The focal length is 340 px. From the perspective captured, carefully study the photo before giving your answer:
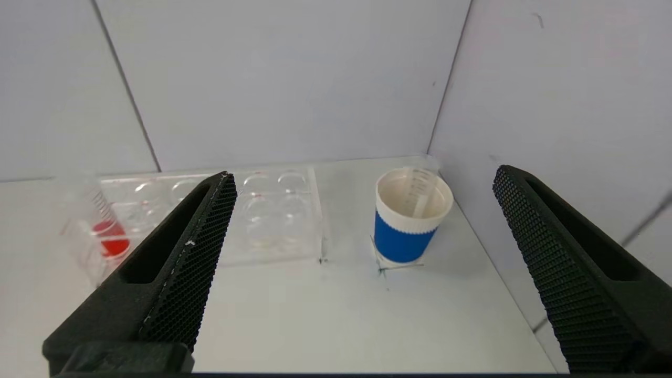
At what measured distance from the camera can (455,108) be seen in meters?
0.45

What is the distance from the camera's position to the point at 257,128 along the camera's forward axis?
1.504 ft

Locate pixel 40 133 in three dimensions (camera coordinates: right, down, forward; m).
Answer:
(-0.361, -0.073, 0.411)

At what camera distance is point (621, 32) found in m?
0.23

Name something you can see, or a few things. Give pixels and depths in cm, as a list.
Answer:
- empty tube (420, 191): 36.0 cm

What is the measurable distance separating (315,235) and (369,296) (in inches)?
3.64

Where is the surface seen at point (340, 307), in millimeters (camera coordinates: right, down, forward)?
(2, 115, 345)

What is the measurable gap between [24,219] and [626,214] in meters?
0.60

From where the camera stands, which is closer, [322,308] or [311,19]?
[322,308]

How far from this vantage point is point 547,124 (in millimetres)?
298

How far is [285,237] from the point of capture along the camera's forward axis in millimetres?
389

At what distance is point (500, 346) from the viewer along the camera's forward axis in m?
0.33

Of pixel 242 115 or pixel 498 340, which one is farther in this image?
pixel 242 115

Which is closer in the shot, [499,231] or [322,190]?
[499,231]

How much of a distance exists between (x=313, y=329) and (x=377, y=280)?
0.09m

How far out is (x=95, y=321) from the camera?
6.6 centimetres

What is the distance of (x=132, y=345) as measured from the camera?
61 millimetres

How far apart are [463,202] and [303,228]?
8.47 inches
